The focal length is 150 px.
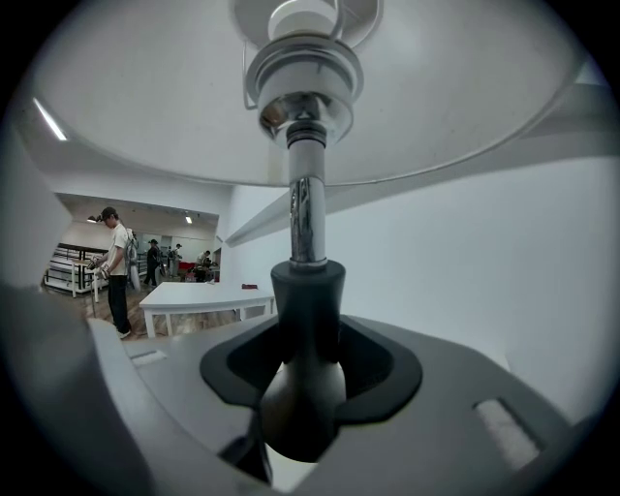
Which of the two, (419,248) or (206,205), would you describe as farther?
(206,205)

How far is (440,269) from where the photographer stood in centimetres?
34.8

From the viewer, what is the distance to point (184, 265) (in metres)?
3.946

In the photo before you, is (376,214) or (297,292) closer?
(297,292)

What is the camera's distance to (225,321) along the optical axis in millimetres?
2015

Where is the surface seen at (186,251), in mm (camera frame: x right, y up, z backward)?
(-4192, -213, -3945)

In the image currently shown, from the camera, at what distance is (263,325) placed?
81 mm

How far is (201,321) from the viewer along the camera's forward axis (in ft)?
6.114

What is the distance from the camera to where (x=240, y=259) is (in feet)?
7.030

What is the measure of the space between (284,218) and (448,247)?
1052mm

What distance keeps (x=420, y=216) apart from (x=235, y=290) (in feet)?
5.030

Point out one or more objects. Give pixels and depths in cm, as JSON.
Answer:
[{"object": "chrome stem", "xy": [308, 224], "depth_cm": 7.8}]

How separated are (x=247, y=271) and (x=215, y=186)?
2.557 meters

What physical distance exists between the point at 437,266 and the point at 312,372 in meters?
0.463

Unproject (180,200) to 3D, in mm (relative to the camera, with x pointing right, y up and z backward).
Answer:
(-2910, 988, -2482)

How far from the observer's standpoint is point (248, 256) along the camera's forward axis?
182.6cm

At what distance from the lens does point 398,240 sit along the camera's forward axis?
1.524 ft

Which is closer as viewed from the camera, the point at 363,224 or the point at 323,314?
the point at 323,314
